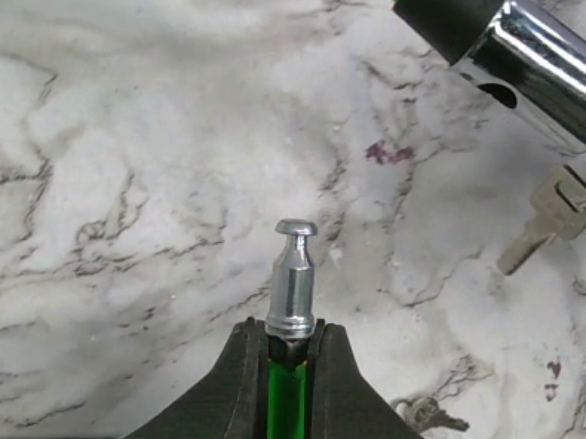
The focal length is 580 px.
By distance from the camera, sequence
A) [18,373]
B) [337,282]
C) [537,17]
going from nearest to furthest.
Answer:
[537,17] → [18,373] → [337,282]

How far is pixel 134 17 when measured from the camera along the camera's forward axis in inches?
7.58

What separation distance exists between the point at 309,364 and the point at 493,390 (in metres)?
0.15

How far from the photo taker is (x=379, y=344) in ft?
0.71

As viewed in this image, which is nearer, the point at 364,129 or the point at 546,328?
the point at 364,129

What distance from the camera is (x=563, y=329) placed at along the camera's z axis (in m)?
0.27

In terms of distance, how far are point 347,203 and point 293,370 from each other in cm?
10.4

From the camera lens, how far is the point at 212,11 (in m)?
0.21

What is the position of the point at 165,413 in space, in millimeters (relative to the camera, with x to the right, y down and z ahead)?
(-19, 29, 87)

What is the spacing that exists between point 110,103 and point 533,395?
213 millimetres

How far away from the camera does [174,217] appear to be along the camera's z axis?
0.19 m

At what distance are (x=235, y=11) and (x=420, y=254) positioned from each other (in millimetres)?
116

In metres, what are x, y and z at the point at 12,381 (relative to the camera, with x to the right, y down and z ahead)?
(-0.075, 0.044, 0.156)

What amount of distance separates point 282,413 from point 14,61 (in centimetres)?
12.5

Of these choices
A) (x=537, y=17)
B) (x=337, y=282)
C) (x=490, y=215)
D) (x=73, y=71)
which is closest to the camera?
(x=537, y=17)

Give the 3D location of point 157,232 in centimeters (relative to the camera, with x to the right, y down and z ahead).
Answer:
(-4.2, 0.4, 18.3)

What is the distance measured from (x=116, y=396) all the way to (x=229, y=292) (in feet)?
0.15

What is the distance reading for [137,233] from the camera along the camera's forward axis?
0.18m

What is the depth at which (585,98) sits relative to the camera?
12.9 cm

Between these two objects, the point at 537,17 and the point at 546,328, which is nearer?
the point at 537,17

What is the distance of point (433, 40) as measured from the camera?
128 millimetres

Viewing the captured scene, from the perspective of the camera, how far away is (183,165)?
19.1 centimetres

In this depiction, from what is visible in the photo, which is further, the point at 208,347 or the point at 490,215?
the point at 490,215
